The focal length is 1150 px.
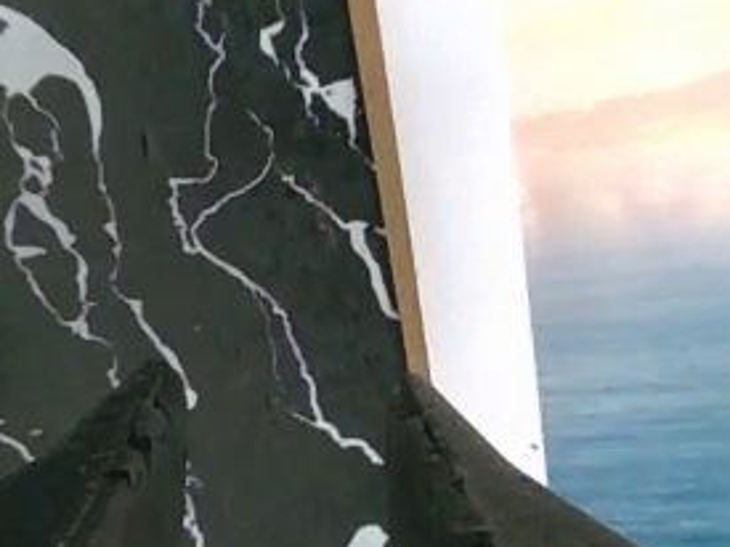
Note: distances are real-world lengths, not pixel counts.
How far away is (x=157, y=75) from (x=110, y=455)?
8.2 centimetres

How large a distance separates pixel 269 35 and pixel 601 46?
4.8cm

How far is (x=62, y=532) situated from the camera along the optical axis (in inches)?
3.49

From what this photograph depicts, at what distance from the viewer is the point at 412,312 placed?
18.5 cm

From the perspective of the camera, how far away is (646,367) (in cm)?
18.5

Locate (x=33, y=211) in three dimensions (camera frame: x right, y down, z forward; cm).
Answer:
(-5.4, -1.0, 18.4)

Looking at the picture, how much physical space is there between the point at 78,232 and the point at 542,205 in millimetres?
74

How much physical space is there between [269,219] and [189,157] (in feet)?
0.05

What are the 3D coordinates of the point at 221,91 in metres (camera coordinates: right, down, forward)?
(-0.022, -0.028, 0.175)

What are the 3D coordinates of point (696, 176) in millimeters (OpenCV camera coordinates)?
(49, -14, 172)

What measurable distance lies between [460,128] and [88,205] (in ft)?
0.20

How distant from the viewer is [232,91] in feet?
0.57

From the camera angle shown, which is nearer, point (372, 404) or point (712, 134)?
point (712, 134)

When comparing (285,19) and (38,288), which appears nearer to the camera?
(285,19)

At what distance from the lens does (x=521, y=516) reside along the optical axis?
9.5 cm

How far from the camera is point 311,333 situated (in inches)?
7.47

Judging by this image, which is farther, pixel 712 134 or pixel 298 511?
pixel 298 511

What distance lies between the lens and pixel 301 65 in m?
0.17

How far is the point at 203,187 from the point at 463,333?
0.05 m

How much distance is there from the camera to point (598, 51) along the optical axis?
166 millimetres

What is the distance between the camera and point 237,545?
208 millimetres
